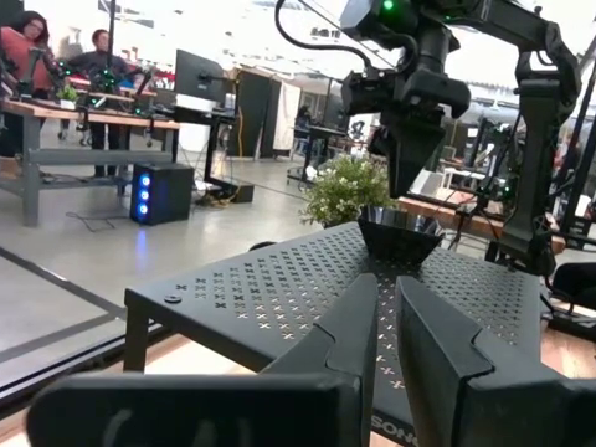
> Please check if the fingers are aligned to the plate seen at <400, 234> within 2 inches.
no
> Checking alignment with the rack seen at <267, 298>: does the arm go left or right?
left
> The plate seen at <400, 234> is how far from the camera (inches)?
15.0 inches
> How far must the end effector move forward until its tips are level with the rack seen at <267, 298> (inches)?
5.3 inches
